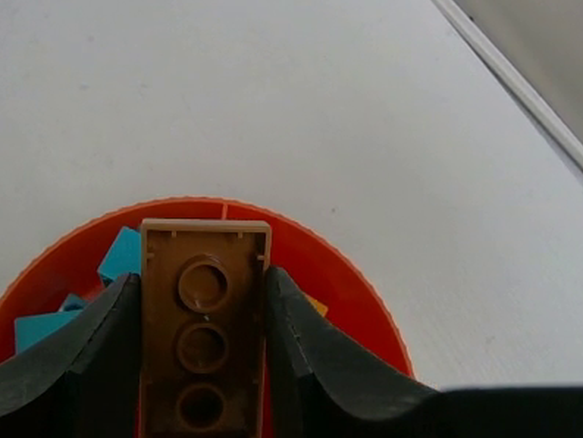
sensor-to-spot at column 106, row 43 distance (m): 0.329
which farther the spot at column 103, row 131 vs the spot at column 194, row 325: spot at column 103, row 131
the spot at column 345, row 138 depth (from camera) (m): 0.339
estimated 3D distance, the spot at column 106, row 43 to the spot at column 103, row 131 (m): 0.059
the spot at column 284, row 299 camera depth (m): 0.120
depth reading for the spot at column 190, row 185 (m): 0.309
the spot at column 235, row 158 camera depth (m): 0.320
